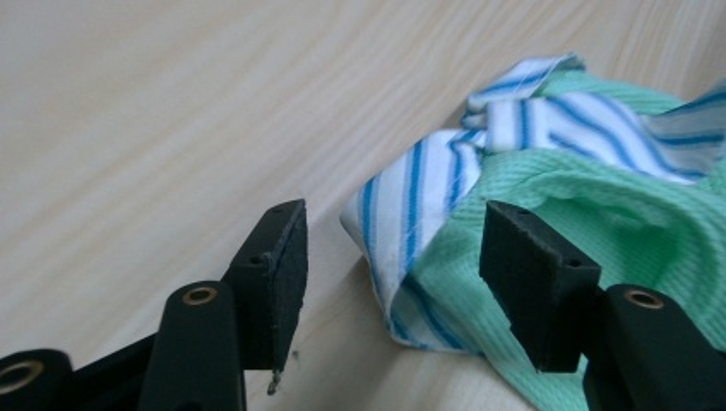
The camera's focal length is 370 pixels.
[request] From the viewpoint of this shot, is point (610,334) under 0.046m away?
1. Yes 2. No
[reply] 2
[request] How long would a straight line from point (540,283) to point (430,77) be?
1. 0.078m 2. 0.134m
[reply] 2
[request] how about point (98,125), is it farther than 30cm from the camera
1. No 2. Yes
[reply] 1
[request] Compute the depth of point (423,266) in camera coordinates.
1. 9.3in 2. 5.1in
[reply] 2
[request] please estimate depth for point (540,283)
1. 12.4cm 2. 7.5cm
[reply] 2
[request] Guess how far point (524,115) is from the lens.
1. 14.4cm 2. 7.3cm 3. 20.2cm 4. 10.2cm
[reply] 1
